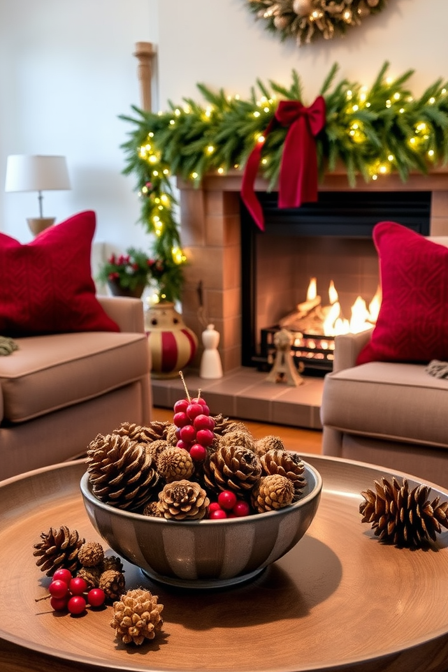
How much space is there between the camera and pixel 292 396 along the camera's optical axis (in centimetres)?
341

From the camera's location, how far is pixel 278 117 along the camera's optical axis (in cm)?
328

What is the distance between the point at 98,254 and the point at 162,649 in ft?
12.8

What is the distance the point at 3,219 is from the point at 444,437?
3728 mm

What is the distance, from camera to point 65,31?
182 inches

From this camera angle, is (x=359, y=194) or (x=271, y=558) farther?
(x=359, y=194)

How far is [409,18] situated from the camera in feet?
10.4

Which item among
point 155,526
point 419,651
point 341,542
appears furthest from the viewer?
point 341,542

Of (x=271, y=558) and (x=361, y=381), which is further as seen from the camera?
(x=361, y=381)

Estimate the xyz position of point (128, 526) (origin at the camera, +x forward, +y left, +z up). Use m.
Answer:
(0.94, 0.11, -0.22)

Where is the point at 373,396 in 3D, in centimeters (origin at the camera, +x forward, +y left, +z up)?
(224, -41, -17)

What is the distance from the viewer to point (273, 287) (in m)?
4.02

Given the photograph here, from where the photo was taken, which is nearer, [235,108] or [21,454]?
[21,454]

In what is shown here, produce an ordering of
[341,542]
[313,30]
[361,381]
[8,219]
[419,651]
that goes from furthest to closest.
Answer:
[8,219] → [313,30] → [361,381] → [341,542] → [419,651]

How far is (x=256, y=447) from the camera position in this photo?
1.10m

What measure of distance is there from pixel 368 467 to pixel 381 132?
80.3 inches

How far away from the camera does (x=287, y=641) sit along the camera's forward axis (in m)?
0.90

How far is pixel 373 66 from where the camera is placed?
3266 mm

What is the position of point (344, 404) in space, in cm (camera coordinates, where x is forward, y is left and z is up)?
(227, -34, -19)

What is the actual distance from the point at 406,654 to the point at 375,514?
412mm

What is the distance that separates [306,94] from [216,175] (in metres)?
0.54

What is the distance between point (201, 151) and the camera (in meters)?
3.55

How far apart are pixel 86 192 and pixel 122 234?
346 mm
